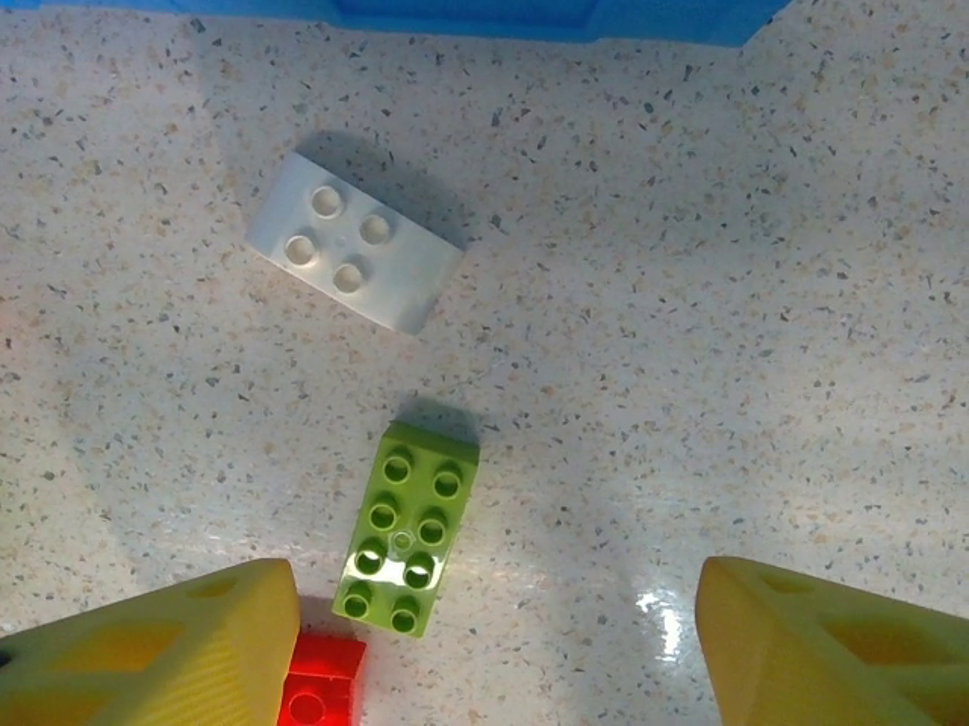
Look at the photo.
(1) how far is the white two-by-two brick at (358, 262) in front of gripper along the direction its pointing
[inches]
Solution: Something like 4.0 inches.
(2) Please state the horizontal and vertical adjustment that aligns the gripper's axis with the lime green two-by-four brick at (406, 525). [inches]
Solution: It's 1.1 inches to the left and 2.2 inches down.
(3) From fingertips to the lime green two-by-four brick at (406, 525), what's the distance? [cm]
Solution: 9.9 centimeters in a straight line.
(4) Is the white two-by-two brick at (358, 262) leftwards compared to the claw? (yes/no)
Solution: Yes
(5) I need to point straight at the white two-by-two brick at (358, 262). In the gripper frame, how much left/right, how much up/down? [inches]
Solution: In the gripper's own frame, pointing the fingers straight at the white two-by-two brick at (358, 262) calls for a shift of 1.6 inches to the left and 0.9 inches up.
